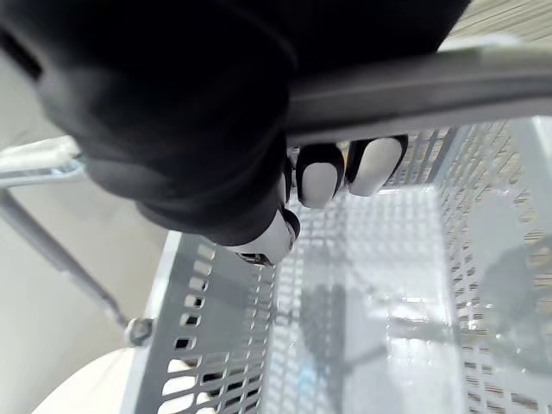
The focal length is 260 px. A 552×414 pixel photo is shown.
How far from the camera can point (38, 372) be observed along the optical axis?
618 mm

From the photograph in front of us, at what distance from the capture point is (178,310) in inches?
7.12

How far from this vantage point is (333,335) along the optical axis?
30.6cm

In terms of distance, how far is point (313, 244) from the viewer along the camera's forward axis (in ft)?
1.189

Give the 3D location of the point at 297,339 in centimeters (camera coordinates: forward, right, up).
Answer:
(30.9, 3.3, -14.6)

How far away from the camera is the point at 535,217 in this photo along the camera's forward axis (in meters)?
0.143

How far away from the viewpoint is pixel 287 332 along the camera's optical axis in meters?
0.314

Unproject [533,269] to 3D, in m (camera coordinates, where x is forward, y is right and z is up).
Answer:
(0.149, 0.154, -0.031)

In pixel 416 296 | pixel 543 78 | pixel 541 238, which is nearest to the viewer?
pixel 543 78

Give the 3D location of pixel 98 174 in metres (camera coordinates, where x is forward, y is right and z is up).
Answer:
(0.053, -0.035, 0.009)

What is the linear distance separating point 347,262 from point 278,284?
93 millimetres

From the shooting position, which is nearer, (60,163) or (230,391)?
(60,163)

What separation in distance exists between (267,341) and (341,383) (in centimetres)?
9.3

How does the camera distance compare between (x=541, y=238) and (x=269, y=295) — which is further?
(x=269, y=295)

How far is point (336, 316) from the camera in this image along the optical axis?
31.0 cm

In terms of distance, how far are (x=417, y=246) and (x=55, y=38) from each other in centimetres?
34.4

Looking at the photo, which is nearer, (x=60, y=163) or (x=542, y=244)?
(x=60, y=163)

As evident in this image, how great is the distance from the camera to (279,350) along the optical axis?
1.000ft

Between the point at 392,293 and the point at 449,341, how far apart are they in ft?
0.227

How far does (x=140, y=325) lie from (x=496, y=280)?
0.240 meters

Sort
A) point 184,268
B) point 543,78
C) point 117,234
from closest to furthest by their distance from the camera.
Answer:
point 543,78
point 184,268
point 117,234

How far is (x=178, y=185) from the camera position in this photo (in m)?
0.053

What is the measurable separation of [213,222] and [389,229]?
300 mm
